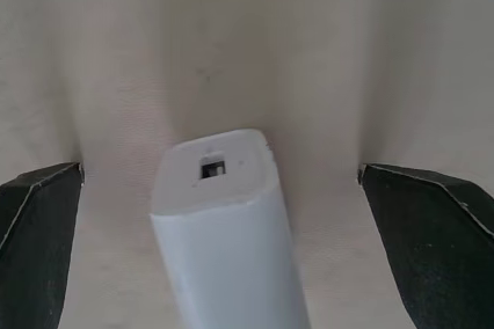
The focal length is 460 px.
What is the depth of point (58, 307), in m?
0.085
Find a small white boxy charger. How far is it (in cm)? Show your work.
Pixel: (227, 247)
Edges: (170, 282), (293, 254)
Size in pixels = sqrt((293 - 170)^2 + (282 - 254)^2) = 126 px
True size ≈ 2.3 cm
Distance = focal length * true size / size in pixels = 460 * 2.3 / 126 = 8.4 cm
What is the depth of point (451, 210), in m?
0.071
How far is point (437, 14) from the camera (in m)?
0.096
